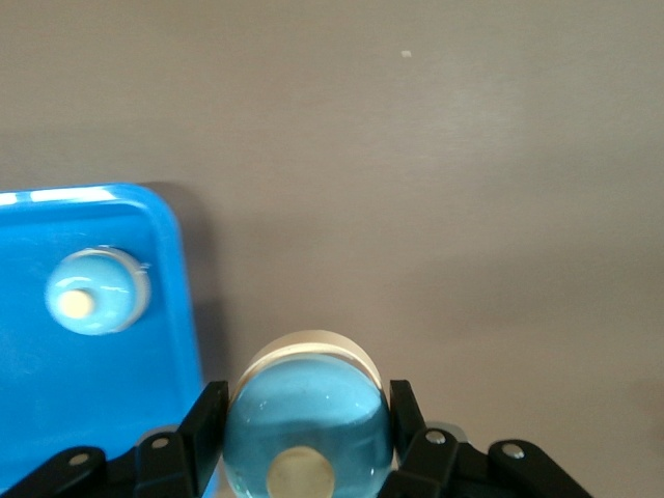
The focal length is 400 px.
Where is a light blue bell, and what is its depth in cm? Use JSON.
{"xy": [309, 432], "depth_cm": 11.8}
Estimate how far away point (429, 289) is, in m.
0.32
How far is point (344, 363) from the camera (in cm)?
13.4
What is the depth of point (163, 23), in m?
0.28
